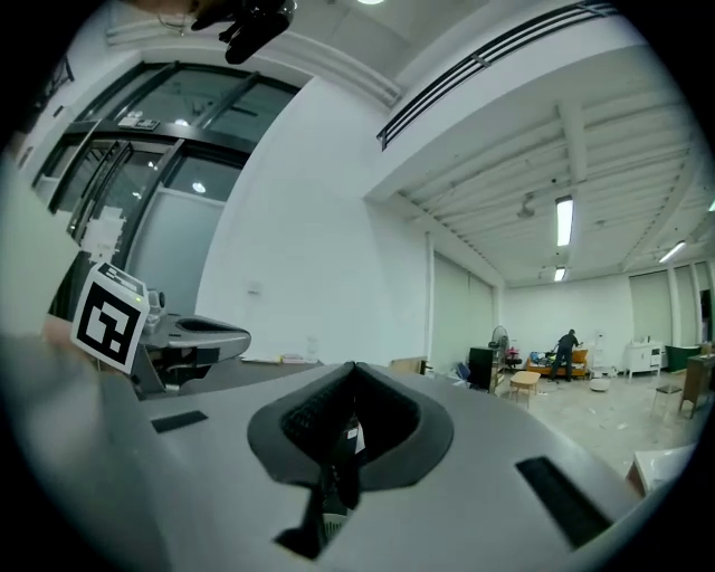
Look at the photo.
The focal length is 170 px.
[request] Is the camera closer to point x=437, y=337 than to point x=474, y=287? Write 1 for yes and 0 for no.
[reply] 1
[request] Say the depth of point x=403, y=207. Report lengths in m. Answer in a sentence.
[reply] From where the picture was taken, point x=403, y=207 is about 1.9 meters away.
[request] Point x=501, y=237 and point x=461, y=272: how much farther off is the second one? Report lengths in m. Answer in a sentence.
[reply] Depth-wise, point x=461, y=272 exceeds point x=501, y=237 by 0.8 meters.
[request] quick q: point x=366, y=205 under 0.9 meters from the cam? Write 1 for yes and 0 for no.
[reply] 0
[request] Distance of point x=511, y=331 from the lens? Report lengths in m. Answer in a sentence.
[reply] As far as I can tell, point x=511, y=331 is 3.7 meters from the camera.
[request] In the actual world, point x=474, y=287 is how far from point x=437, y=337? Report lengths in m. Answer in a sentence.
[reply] Point x=474, y=287 and point x=437, y=337 sit about 1.9 meters from each other.
